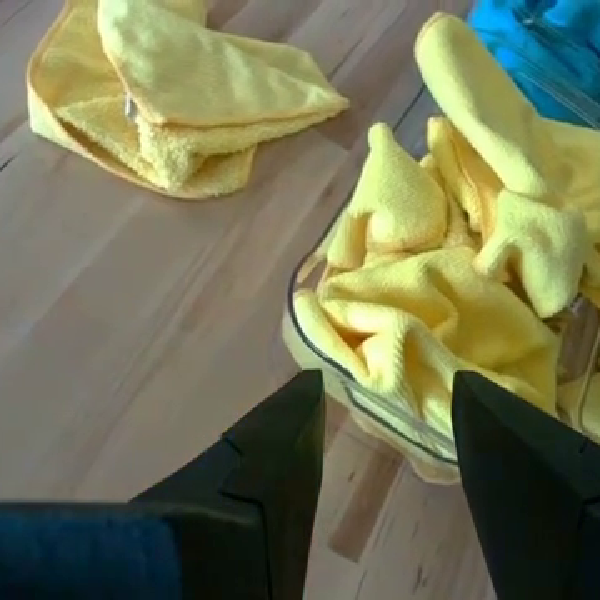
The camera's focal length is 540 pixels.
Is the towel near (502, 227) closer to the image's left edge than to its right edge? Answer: no
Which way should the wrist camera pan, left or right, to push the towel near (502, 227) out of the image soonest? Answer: left
